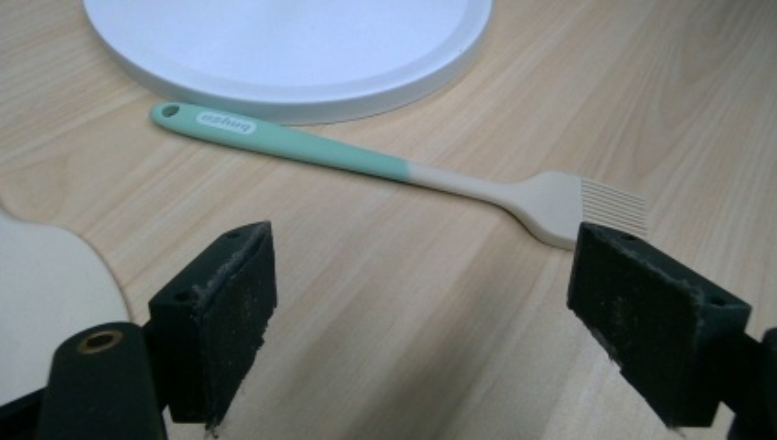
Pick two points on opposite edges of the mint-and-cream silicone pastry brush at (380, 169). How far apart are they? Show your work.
Physical span ≈ 20.0 cm
Opposite edges: (153, 119), (646, 229)
Apparent span = √((646 - 153)² + (229 - 119)²) = 505 px
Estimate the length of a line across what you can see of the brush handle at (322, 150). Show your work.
Physical span ≈ 14.4 cm
Opposite edges: (150, 112), (503, 190)
Apparent span = √((503 - 150)² + (190 - 112)²) = 362 px
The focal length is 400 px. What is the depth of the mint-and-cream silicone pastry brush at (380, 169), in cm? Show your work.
Distance = focal length · physical span / apparent span = 400 · 20.0 / 505 = 15.8 cm
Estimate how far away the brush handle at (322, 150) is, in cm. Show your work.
Distance = focal length · physical span / apparent span = 400 · 14.4 / 362 = 15.9 cm
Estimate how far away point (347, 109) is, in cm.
16.9
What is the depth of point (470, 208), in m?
0.157
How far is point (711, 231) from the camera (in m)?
0.162
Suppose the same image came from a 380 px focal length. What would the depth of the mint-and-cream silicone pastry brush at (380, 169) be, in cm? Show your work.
Distance = focal length · physical span / apparent span = 380 · 20.0 / 505 = 15.0 cm
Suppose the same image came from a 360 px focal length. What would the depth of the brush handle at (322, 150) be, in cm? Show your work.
Distance = focal length · physical span / apparent span = 360 · 14.4 / 362 = 14.3 cm
